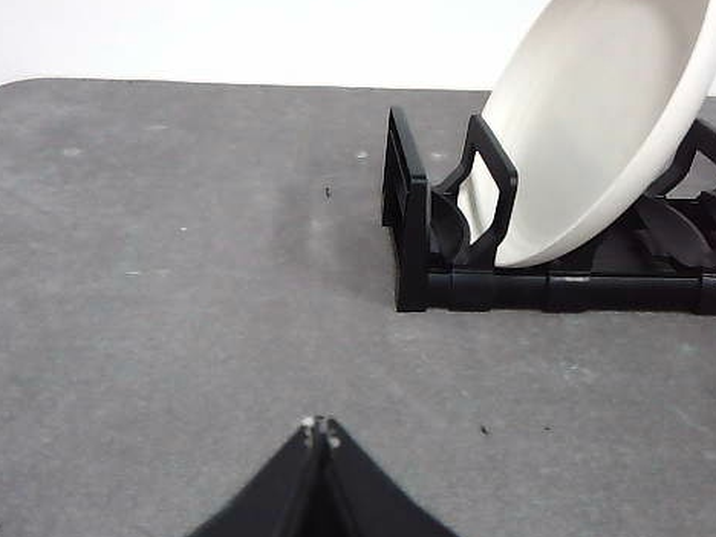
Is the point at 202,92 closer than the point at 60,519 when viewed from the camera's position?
No

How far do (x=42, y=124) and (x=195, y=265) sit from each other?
0.973 feet

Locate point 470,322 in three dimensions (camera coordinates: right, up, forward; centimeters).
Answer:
(6.0, -2.9, 37.1)

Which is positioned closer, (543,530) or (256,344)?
(543,530)

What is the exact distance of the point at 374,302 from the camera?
38.4 cm

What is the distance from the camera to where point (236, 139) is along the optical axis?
593 millimetres

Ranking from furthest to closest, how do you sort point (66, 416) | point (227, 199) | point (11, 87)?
point (11, 87) > point (227, 199) > point (66, 416)

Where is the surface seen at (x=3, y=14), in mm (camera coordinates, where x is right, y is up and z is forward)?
(-356, 255, 697)

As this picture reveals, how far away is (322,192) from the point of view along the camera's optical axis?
0.508 meters

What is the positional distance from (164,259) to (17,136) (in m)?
0.258

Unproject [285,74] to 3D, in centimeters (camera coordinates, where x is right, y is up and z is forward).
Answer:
(-7.7, 20.4, 73.9)

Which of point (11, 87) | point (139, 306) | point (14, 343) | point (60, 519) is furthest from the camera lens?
point (11, 87)

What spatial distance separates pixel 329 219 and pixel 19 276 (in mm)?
195

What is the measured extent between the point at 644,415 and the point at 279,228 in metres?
0.245

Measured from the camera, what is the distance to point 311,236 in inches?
17.63

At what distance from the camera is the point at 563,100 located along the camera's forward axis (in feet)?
1.426

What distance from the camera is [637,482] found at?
280mm

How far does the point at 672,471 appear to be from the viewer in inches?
11.26

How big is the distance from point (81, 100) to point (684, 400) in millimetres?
586

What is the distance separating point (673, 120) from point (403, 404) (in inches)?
6.47

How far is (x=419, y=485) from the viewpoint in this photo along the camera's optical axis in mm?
271

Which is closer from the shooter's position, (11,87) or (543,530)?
(543,530)

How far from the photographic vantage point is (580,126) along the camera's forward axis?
0.407 metres
